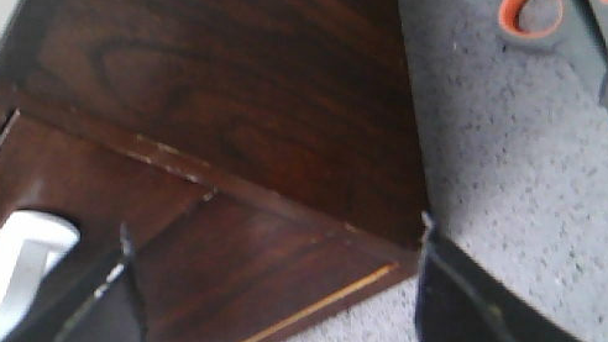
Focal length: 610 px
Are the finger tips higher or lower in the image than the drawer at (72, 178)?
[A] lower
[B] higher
[A]
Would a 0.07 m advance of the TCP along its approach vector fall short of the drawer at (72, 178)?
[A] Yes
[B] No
[A]
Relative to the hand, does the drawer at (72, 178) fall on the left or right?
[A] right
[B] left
[B]
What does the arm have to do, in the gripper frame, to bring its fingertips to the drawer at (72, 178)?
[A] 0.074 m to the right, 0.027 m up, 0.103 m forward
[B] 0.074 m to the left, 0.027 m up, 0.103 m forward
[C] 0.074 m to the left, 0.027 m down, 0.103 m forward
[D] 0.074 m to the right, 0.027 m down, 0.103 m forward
[C]
